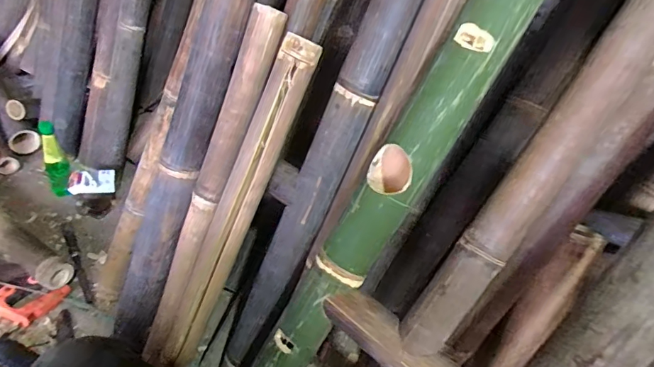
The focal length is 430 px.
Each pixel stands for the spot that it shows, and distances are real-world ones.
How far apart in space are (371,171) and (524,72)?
50.4 cm

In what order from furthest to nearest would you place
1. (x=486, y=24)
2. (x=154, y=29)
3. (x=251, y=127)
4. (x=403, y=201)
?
1. (x=154, y=29)
2. (x=251, y=127)
3. (x=403, y=201)
4. (x=486, y=24)

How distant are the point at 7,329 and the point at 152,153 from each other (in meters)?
0.44

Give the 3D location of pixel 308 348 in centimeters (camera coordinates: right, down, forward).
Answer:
(-2.8, 21.3, 56.5)

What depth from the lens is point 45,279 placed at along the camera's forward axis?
77.9 centimetres

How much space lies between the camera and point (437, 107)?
47.4 cm

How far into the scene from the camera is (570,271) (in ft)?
1.96

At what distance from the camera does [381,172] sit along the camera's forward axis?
0.55 metres

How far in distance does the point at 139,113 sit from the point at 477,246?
3.771 feet

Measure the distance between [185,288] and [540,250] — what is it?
497mm

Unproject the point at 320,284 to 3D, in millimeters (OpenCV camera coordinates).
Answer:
(-11, 125, 541)

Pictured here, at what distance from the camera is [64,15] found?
0.96 m

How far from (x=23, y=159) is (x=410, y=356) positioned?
105.7 cm

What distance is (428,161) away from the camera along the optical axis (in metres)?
0.49

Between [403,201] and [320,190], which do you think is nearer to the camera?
[403,201]

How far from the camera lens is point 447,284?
48.5cm

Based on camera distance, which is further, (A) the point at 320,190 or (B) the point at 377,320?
(A) the point at 320,190

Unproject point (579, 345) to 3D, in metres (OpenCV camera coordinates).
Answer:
(0.223, 0.146, 0.430)

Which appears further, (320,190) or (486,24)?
(320,190)

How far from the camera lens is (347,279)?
532 millimetres

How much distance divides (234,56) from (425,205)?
0.53 meters

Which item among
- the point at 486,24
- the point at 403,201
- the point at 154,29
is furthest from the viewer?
the point at 154,29

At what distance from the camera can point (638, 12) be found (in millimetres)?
412
